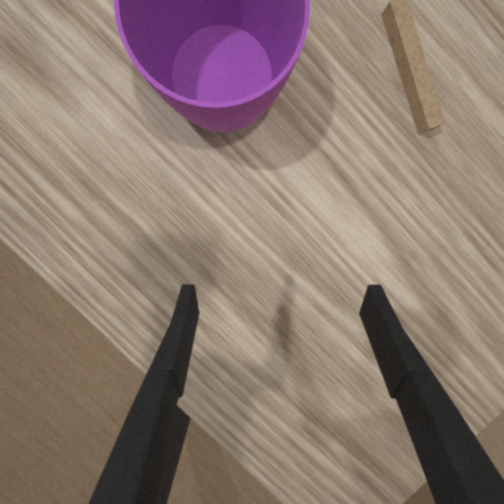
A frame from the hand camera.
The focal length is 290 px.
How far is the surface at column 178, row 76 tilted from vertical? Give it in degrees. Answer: 90
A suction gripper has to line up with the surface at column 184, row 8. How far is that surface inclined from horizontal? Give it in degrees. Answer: 78
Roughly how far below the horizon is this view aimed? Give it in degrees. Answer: 86
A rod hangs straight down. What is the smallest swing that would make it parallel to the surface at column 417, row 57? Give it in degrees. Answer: 90
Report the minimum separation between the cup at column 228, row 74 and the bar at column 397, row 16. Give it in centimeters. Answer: 8.4
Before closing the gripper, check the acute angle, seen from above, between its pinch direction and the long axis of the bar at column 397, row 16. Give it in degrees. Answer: 70
